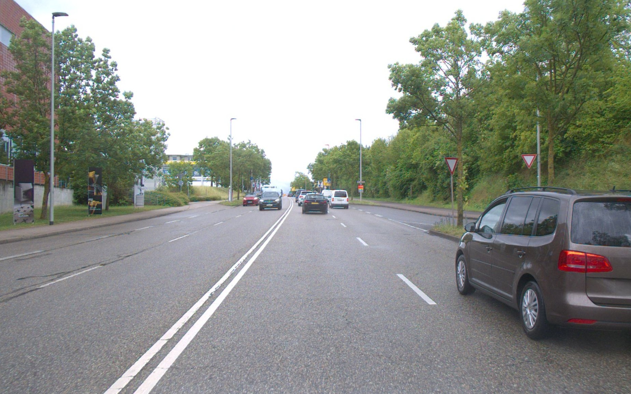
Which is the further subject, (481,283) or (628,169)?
(628,169)

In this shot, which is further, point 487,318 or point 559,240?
point 487,318

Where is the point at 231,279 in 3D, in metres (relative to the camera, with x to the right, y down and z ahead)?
(-1.53, 1.44, 10.02)

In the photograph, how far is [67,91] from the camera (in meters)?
33.9

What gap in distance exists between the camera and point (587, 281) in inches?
198

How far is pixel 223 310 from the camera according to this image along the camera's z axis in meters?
7.29

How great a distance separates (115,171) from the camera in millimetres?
39280

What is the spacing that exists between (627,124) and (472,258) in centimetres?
2316

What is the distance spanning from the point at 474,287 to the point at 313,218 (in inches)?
969

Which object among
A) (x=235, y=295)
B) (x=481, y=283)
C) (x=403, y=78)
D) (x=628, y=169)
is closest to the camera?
(x=481, y=283)

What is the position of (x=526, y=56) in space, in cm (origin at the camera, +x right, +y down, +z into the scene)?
(469, -298, 1215)

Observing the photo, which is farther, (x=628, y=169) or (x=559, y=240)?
(x=628, y=169)

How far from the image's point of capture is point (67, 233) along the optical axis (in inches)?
977

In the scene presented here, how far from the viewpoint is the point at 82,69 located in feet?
101

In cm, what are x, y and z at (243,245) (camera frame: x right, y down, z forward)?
(-216, 140, 1656)

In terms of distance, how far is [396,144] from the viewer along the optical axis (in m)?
73.2

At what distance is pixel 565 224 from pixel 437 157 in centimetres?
4468

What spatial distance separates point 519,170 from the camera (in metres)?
36.5

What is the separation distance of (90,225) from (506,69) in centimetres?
2231

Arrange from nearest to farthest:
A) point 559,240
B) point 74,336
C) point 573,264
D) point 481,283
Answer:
point 573,264
point 559,240
point 74,336
point 481,283

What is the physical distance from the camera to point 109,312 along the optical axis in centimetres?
739

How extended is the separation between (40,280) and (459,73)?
16.5m

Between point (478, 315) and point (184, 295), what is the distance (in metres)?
4.36
